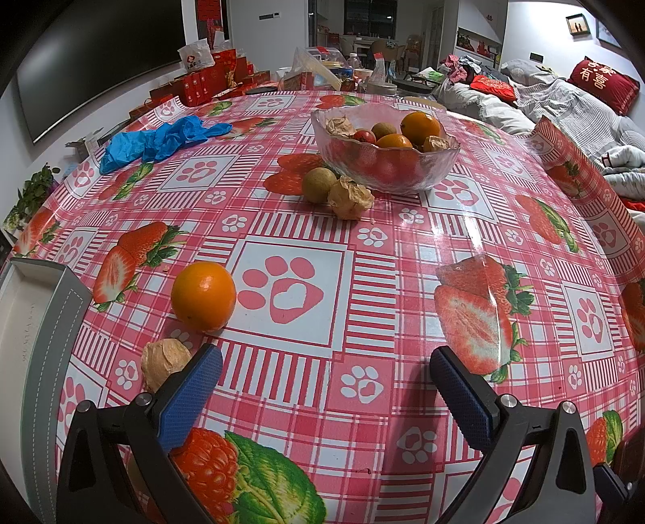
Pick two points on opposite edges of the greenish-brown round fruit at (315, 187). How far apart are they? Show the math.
Actual size ≈ 2.8 cm
Endpoints: (309, 202), (325, 167)
Size in the image = √((325 - 309)² + (202 - 167)²) = 38 px
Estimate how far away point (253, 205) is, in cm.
18.1
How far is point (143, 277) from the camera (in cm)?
14.1
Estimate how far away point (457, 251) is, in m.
0.15
